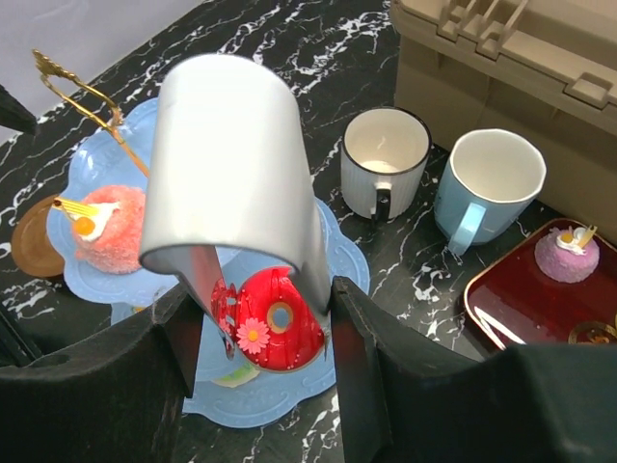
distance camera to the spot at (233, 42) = 25.7 inches.
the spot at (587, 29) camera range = 12.6 inches.
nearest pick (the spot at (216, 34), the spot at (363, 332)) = The spot at (363, 332).
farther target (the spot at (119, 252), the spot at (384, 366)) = The spot at (119, 252).
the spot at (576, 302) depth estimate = 16.9 inches.
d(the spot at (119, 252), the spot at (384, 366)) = 7.9 inches.
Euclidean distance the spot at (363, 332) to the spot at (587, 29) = 13.7 inches.
